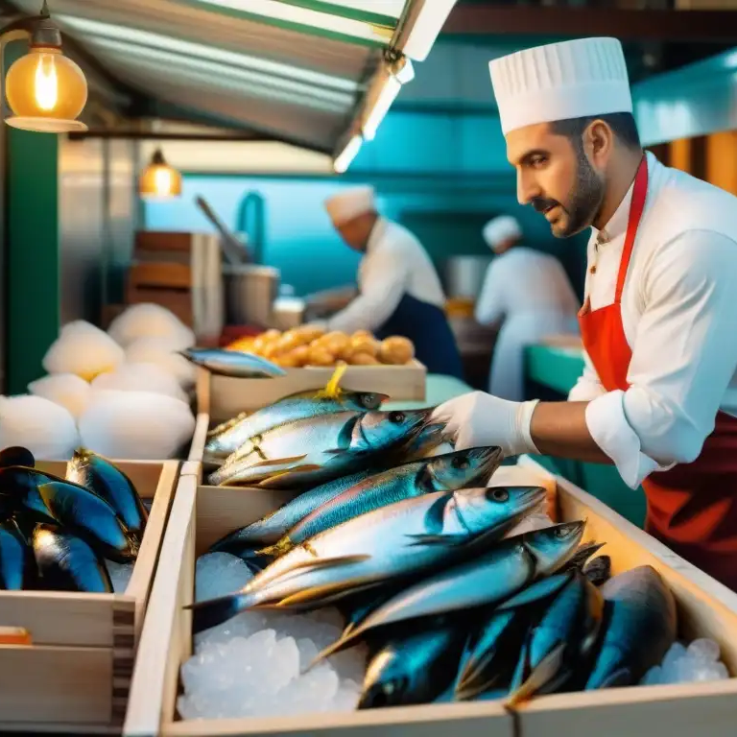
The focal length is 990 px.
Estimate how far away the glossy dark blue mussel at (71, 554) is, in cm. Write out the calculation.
Opposite edges: (35, 567), (106, 567)
Actual size: about 11.0 cm
Size in the image = 106 - 35 = 71 px
Distance = focal length * actual size / size in the image = 990 * 11.0 / 71 = 153.4 cm
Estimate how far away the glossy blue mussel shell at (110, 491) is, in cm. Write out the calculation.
Opposite edges: (71, 457), (146, 521)
Actual size: about 19.5 cm
Size in the image = sqrt((146 - 71)^2 + (521 - 457)^2) = 99 px
Distance = focal length * actual size / size in the image = 990 * 19.5 / 99 = 195.0 cm
